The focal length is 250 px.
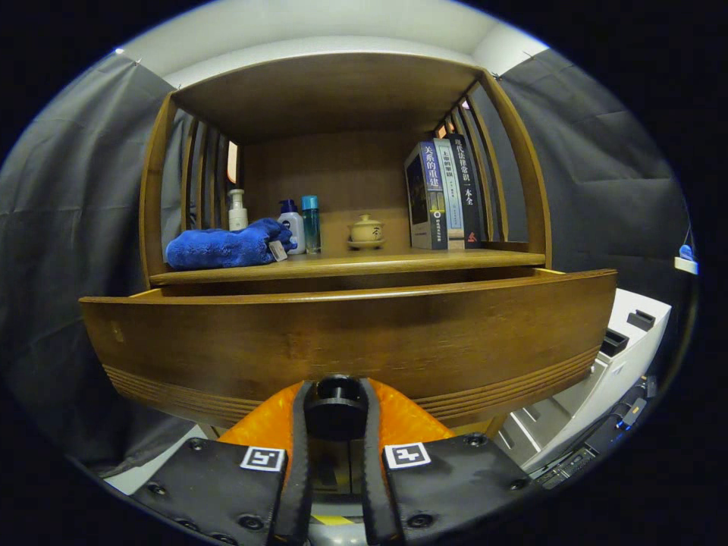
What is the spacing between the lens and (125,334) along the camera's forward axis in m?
0.14

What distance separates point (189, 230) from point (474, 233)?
50.3 cm

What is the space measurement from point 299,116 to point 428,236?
0.45 meters

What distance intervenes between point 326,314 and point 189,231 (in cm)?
31.0

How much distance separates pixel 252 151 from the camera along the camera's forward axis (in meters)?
0.58

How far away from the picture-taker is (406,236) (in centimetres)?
63.0

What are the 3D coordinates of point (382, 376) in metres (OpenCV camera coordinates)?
(0.014, 0.079, 0.154)

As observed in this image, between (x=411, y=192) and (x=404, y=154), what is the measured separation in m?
0.15

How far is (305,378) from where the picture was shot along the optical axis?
150 millimetres

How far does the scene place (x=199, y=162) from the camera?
38.2 centimetres

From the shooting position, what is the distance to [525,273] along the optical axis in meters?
0.28

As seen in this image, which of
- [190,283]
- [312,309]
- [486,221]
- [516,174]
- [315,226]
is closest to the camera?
[312,309]

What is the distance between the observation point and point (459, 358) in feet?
0.52

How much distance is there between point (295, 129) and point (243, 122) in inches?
5.64

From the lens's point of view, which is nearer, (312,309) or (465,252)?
(312,309)

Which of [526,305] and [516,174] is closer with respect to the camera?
[526,305]

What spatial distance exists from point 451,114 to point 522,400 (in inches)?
24.99

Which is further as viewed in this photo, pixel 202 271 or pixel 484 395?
pixel 202 271

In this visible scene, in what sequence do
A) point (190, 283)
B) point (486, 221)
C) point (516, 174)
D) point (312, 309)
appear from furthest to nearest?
1. point (486, 221)
2. point (516, 174)
3. point (190, 283)
4. point (312, 309)

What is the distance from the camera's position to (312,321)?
14.6cm

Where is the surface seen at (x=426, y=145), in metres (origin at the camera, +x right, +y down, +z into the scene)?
(0.131, -0.287, 0.421)

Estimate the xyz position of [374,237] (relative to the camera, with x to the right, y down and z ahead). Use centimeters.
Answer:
(2.4, -8.9, 54.1)

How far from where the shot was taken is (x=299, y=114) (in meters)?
0.46
